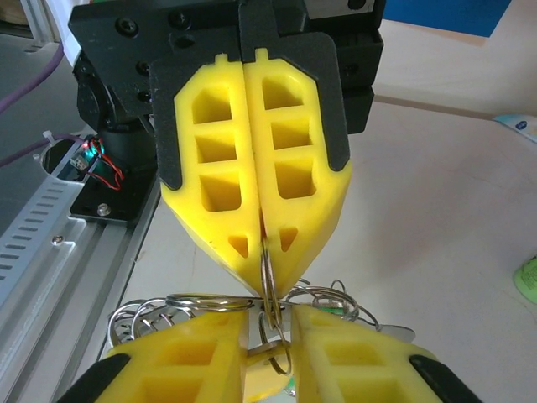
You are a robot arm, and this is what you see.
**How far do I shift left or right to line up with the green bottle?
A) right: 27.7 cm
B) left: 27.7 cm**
A) right: 27.7 cm

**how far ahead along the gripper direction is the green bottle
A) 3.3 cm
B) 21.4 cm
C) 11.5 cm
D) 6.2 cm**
B) 21.4 cm

